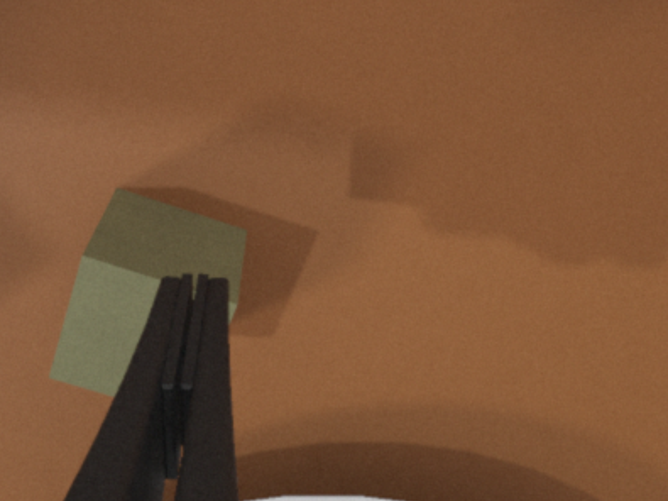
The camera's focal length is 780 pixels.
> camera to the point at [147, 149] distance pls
173 millimetres
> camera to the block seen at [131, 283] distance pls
153 millimetres
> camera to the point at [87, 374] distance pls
163 millimetres
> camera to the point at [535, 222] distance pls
186 millimetres
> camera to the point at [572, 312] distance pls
199 millimetres
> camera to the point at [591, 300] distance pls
197 millimetres
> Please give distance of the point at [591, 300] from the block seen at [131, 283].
112 millimetres
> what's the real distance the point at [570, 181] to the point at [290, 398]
90 millimetres
